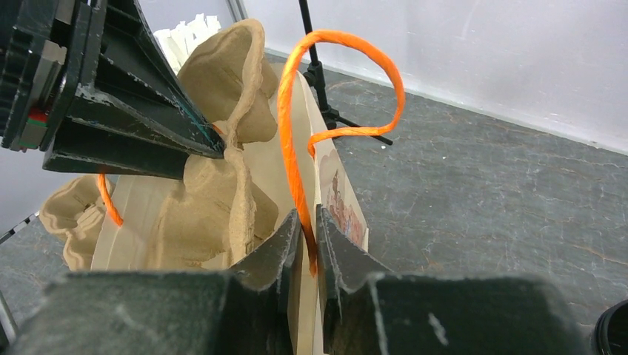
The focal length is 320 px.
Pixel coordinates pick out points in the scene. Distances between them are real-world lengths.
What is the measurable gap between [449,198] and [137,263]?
1.321ft

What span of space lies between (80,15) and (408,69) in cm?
58.2

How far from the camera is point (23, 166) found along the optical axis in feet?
2.030

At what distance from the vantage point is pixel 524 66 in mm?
485

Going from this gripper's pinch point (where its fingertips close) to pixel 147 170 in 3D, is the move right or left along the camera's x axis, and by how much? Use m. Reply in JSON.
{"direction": "left", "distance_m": 0.099}

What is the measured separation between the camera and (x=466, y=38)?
51.2 centimetres

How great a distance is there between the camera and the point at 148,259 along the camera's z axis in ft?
0.688

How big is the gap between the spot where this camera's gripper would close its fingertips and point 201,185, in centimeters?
8.9

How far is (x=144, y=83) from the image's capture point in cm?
16.3

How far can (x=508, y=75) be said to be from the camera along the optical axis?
509 mm

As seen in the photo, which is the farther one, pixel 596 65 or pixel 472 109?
pixel 472 109

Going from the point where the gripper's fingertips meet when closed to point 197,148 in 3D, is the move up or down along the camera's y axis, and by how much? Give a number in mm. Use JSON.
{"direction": "up", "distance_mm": 34}

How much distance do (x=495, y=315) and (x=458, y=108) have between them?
2.000 feet

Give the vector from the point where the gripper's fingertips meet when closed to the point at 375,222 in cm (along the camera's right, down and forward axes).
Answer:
(9.2, 4.7, 30.7)

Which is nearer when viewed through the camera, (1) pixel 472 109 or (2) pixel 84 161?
(2) pixel 84 161

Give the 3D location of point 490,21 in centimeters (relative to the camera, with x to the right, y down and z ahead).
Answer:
(26.7, -23.5, 47.5)

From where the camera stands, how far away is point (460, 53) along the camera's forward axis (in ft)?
1.759

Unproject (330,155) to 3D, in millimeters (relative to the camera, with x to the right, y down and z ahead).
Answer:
(12, -15, 208)

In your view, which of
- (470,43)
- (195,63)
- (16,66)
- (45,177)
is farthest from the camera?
(45,177)

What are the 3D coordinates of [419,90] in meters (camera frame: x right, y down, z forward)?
(0.208, -0.171, 0.619)

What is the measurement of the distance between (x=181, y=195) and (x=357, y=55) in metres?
0.570

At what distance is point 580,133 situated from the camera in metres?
0.489

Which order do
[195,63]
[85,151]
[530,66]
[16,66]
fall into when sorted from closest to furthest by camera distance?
[16,66] → [85,151] → [195,63] → [530,66]

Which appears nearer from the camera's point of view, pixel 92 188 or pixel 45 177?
pixel 92 188

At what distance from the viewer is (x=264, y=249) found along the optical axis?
0.311 feet

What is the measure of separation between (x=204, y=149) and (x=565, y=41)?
0.505 metres

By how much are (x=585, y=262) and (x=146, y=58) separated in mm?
487
